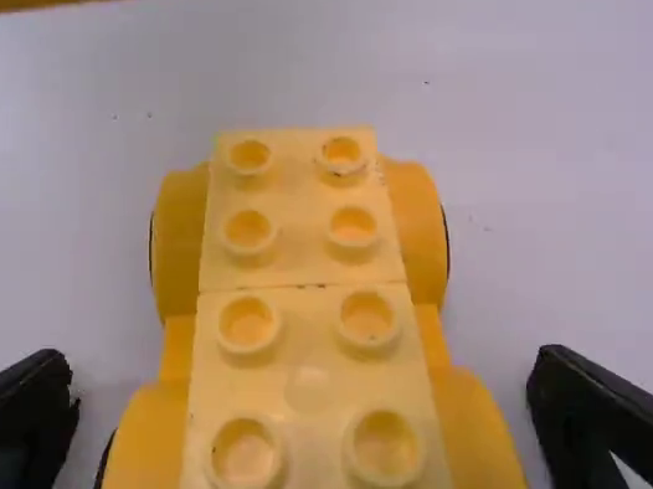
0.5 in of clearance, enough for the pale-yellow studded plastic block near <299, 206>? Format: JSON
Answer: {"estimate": false}
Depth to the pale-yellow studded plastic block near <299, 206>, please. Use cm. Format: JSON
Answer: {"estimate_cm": 8.3}
